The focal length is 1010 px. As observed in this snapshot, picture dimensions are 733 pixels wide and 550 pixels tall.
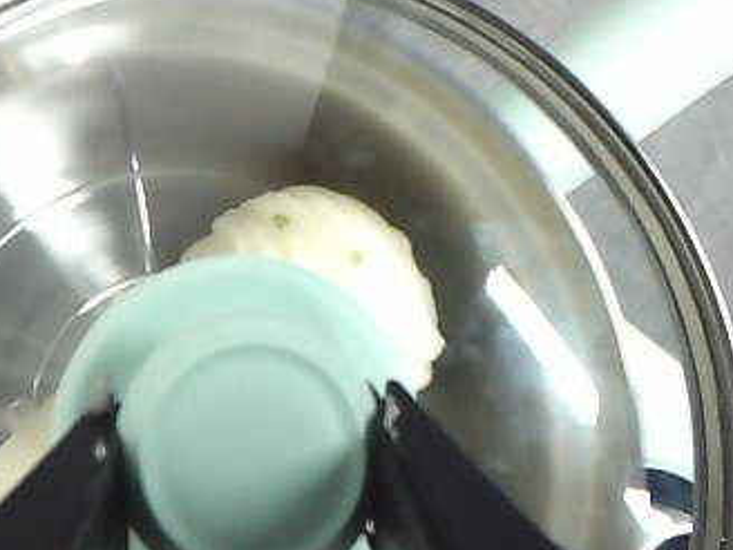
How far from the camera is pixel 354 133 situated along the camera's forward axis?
0.610 feet

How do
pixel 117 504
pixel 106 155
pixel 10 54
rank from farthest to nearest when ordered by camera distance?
1. pixel 106 155
2. pixel 10 54
3. pixel 117 504

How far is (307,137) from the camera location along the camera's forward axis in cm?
19.0

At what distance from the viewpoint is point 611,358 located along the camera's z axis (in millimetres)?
178

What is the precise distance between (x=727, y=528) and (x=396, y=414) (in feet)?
0.24

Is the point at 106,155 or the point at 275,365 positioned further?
the point at 106,155

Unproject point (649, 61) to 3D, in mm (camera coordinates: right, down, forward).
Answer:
(60, -46, 224)

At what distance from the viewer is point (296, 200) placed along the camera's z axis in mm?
196

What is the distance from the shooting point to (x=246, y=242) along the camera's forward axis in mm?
196

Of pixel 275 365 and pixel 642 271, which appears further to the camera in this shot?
pixel 642 271

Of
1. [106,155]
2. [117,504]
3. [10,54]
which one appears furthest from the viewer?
[106,155]

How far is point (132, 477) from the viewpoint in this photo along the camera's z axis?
107 mm

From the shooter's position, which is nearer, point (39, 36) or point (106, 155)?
point (39, 36)

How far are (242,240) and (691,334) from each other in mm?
82

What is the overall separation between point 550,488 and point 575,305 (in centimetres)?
3.2

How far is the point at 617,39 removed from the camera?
22.3 centimetres

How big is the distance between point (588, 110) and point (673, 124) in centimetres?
20.1

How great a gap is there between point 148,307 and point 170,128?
0.08 meters

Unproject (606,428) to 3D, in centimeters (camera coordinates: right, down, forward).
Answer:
(4.0, 2.5, 17.9)

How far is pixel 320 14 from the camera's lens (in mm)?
172

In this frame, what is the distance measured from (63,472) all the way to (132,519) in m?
0.01

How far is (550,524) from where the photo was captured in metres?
0.18

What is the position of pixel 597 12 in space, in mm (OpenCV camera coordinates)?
(51, -59, 230)
